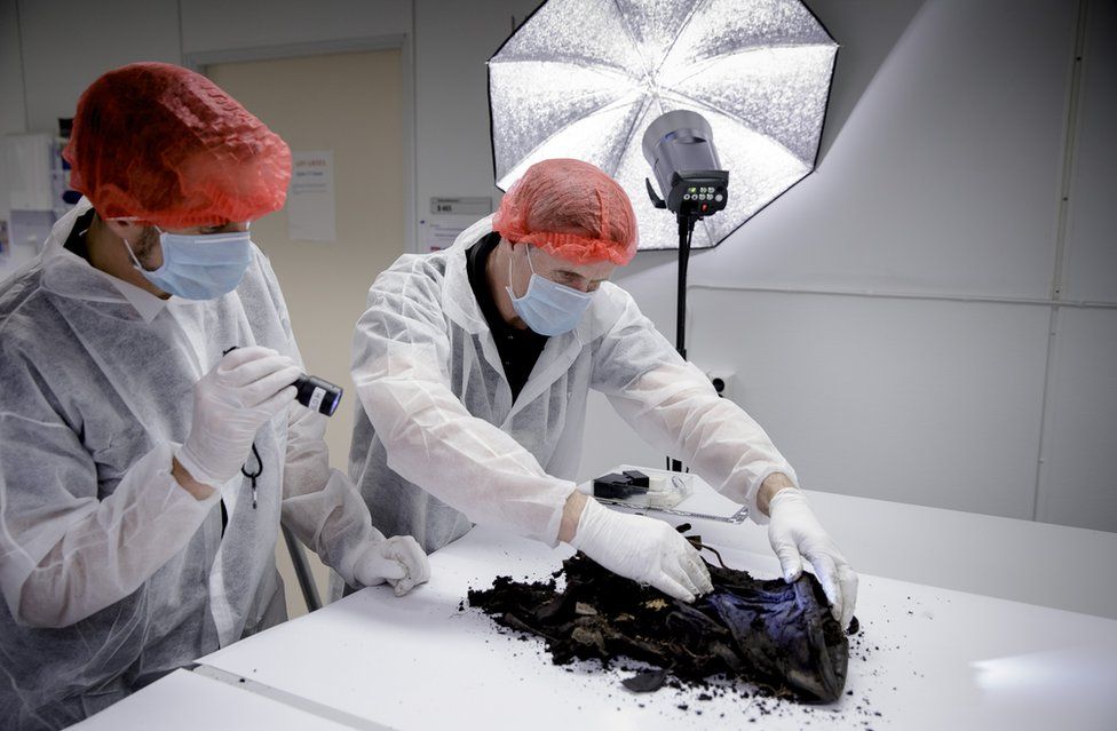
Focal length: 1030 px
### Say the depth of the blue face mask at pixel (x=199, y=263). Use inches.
48.0 in or so.

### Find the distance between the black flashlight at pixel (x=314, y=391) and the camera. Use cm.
121.2 cm.

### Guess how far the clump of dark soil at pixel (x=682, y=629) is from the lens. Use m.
It's 1.254 m away.

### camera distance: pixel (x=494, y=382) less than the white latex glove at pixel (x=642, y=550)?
no

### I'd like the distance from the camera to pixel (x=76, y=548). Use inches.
About 44.5 in from the camera.

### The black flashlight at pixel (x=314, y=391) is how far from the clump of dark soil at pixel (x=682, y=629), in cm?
About 52.9 cm.

